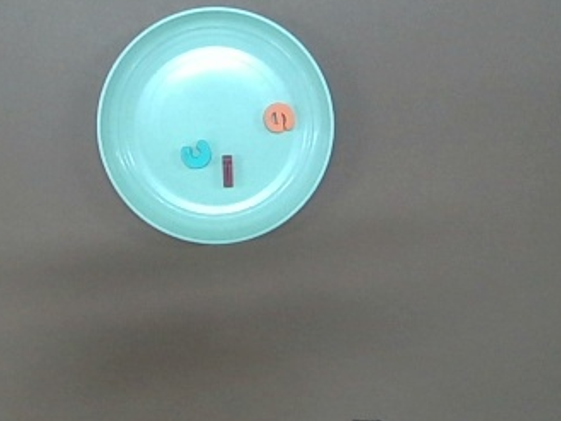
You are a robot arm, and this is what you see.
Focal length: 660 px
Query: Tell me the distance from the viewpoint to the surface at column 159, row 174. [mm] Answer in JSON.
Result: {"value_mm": 565}
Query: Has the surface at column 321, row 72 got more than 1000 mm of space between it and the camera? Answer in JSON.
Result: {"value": false}
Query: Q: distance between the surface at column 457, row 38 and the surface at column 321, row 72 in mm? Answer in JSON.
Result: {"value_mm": 121}
